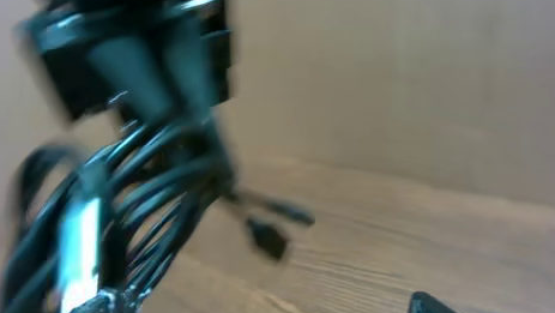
### Of point x=415, y=26 and point x=235, y=102, which sits deeper in the scene? Tell me briefly.
Point x=235, y=102 lies farther out.

### distance from camera to point x=252, y=276? No need to be exact. Tell me briefly.
Roughly 600 mm from the viewpoint.

### How far off is point x=542, y=142 from whoever took this picture? No need to be exact. Tell me briefly.
601 mm, roughly.

### what is distance of point x=410, y=119 to the camera
No need to be exact. Tell me briefly.
Point x=410, y=119 sits about 713 mm away.

### Distance of point x=308, y=73 from the lens? No need to be exact. Tell me briefly.
About 801 mm.

### I'm checking: point x=11, y=37 further than 1700 mm from the camera? Write 1 for yes and 0 for no.
0

### Please determine how far apart point x=11, y=37 and point x=308, y=73 are. No need to be exact. Tell me briefly.
About 658 mm, straight-line.

